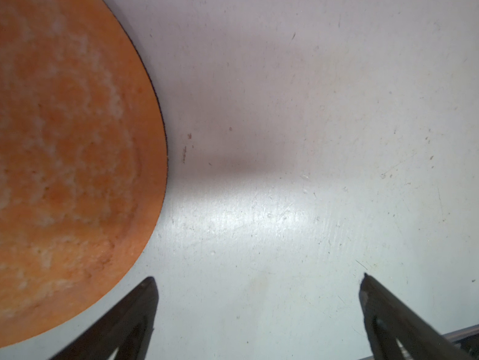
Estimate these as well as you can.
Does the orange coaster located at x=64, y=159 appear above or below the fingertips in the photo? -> above
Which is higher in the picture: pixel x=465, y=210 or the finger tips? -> pixel x=465, y=210
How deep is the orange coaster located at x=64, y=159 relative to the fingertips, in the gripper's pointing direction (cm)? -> 3.6
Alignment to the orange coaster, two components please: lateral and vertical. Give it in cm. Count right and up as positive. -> [-10.0, 4.6]
